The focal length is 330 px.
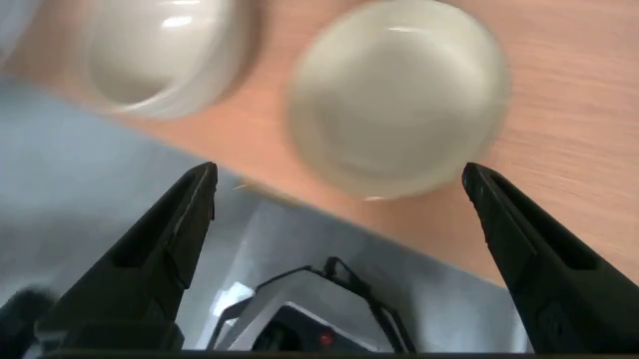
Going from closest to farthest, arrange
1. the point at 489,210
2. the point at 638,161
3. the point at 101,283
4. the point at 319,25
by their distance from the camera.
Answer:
the point at 101,283
the point at 489,210
the point at 638,161
the point at 319,25

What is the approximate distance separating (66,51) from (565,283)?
1.446 ft

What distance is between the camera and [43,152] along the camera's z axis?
483mm

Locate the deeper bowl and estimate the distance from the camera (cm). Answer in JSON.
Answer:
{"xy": [159, 50], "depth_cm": 30.5}

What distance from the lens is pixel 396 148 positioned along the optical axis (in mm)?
210

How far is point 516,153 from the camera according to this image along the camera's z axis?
202mm

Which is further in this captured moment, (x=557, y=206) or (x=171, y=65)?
(x=171, y=65)

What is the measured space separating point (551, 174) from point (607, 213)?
0.03 meters

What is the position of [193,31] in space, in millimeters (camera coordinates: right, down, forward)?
(-116, -138, 306)

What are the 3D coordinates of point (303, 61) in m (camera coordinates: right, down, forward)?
(-0.010, -0.084, 0.234)

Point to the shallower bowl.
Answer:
(400, 95)

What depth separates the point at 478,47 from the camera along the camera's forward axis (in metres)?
0.20

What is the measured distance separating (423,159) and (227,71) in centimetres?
16.0

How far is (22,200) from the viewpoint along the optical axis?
1.614 ft

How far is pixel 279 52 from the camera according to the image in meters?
0.28

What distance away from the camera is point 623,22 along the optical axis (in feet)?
0.62

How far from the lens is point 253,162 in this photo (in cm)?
27.1

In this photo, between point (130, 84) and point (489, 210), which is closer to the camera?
point (489, 210)

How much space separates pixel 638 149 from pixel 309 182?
197 millimetres
